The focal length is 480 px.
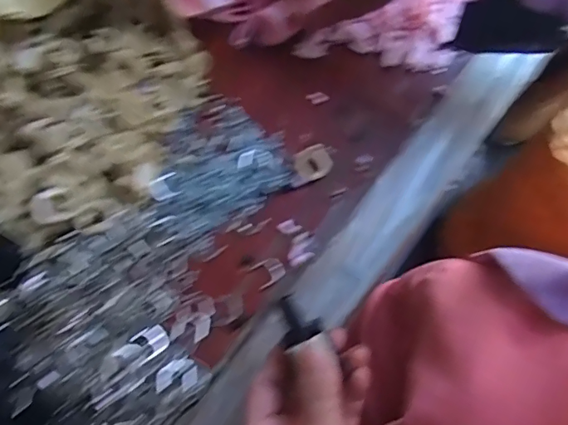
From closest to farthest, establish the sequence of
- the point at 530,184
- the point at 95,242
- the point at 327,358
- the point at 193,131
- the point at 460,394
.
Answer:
the point at 327,358
the point at 460,394
the point at 95,242
the point at 193,131
the point at 530,184

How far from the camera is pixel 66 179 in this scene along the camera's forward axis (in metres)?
0.34

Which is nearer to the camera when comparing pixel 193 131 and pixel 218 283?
pixel 218 283

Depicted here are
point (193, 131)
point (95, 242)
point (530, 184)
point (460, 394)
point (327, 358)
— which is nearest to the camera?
point (327, 358)

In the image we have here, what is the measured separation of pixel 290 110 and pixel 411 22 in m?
0.13

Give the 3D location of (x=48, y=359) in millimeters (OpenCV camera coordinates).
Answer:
(-151, 94, 307)

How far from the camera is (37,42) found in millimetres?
382

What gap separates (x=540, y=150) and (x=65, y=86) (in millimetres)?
572

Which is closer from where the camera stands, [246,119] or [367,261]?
[367,261]

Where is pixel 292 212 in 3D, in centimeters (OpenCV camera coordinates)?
(0.7, 0.0, 36.0)

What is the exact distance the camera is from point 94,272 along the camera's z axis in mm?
329

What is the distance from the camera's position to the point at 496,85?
1.241ft

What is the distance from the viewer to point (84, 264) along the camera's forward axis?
12.94 inches

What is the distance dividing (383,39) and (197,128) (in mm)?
180

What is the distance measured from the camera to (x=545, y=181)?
24.51 inches

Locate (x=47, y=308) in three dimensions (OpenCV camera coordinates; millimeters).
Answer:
(-155, 63, 316)

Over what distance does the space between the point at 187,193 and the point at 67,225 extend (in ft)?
0.28

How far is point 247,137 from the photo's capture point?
1.276 ft

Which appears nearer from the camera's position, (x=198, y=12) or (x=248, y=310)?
(x=248, y=310)

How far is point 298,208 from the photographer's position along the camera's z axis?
1.181ft

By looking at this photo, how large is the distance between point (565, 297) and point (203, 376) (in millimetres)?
238

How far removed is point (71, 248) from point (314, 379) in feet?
0.64

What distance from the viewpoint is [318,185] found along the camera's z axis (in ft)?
1.20
